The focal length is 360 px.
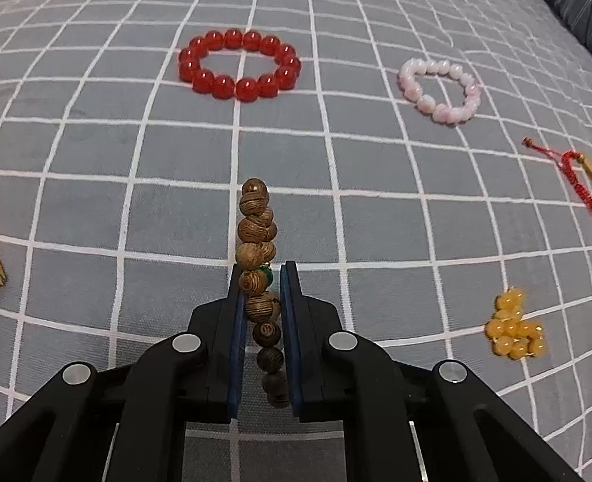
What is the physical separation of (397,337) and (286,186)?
89 mm

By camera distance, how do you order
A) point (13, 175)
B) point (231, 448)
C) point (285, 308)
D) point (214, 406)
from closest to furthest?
point (214, 406) < point (285, 308) < point (231, 448) < point (13, 175)

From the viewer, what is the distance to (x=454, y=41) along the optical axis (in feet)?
0.957

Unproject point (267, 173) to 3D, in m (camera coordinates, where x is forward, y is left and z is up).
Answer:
(0.173, 0.014, 0.033)

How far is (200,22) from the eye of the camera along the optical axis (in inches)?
8.88

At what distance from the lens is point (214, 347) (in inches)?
3.15

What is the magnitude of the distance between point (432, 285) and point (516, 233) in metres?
0.079

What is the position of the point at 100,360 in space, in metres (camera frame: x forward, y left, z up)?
(0.125, 0.078, -0.052)

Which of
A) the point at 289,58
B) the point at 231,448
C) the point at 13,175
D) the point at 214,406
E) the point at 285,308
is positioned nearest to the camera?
the point at 214,406

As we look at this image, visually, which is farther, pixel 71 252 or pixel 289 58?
pixel 289 58

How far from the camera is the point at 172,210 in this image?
0.511ft

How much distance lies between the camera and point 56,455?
4.2cm

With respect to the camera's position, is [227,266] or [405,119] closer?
[227,266]

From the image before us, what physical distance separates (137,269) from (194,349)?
0.084 m

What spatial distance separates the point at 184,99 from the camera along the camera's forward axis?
18.4 cm

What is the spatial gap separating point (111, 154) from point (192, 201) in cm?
5.3

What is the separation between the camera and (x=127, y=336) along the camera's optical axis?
13.2 cm

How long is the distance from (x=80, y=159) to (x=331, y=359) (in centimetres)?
15.7

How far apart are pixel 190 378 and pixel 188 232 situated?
0.094 m

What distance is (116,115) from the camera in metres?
0.170

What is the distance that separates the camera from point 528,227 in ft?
0.641

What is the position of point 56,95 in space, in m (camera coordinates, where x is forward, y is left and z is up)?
(0.168, 0.146, 0.085)
